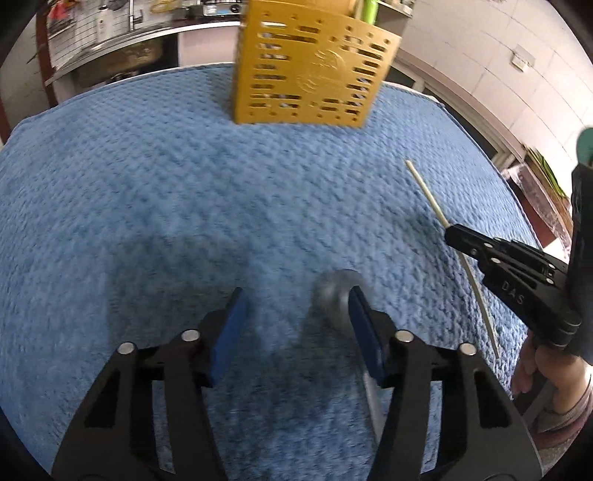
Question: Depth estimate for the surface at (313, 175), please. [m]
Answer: 0.189 meters

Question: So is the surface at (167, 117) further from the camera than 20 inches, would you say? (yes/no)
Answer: no

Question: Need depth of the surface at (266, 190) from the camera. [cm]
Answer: 16.9 centimeters

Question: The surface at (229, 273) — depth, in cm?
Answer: 13.2 centimeters

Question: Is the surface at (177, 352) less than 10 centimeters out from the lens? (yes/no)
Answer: yes

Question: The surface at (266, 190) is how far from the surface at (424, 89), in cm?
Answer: 107.5 centimeters

